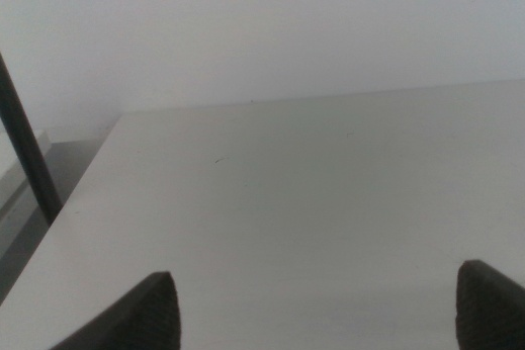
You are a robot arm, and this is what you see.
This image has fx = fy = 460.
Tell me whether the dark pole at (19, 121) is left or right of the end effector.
Left.
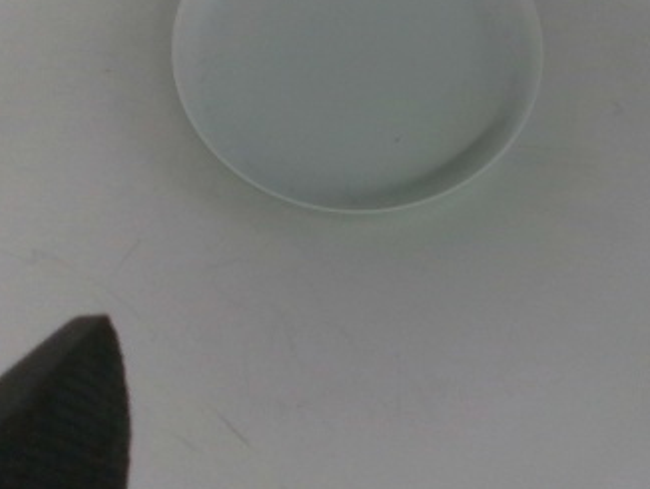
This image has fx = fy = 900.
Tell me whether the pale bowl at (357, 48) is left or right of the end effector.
Left.
